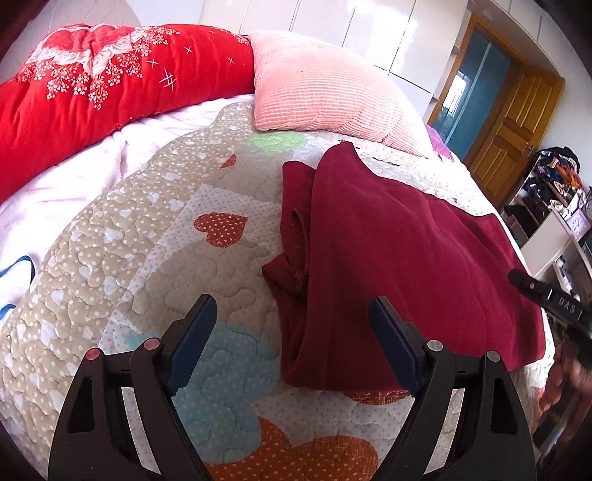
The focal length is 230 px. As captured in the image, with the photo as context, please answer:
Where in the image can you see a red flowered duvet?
(93, 81)

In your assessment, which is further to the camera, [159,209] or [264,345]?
[159,209]

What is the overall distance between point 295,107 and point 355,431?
0.37 metres

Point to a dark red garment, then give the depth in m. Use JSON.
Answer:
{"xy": [400, 252], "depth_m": 0.157}

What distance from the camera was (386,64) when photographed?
4.108 feet

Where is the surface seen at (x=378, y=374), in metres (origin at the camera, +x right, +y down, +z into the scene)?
(0.048, 0.073, 0.106)

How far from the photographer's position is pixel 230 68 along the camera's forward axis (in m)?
0.37

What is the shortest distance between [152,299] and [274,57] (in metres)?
0.43

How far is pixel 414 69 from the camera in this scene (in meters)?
1.22

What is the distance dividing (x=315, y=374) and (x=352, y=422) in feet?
0.15

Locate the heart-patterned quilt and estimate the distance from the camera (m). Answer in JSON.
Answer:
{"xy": [122, 237], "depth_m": 0.146}

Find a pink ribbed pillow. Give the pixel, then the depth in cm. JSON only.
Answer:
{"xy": [326, 85], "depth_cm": 29.2}

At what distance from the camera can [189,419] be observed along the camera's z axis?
0.279 ft

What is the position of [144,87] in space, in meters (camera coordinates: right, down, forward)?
(-0.221, -0.233, 0.226)

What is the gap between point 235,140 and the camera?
0.945ft

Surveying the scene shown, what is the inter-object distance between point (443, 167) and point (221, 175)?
0.55 metres

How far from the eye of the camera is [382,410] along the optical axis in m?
0.11

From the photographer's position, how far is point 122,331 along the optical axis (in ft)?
0.34

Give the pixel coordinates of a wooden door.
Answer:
(518,126)

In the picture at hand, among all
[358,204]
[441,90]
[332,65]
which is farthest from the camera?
[441,90]

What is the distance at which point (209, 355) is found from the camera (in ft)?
0.38

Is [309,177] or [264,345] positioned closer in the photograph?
[264,345]
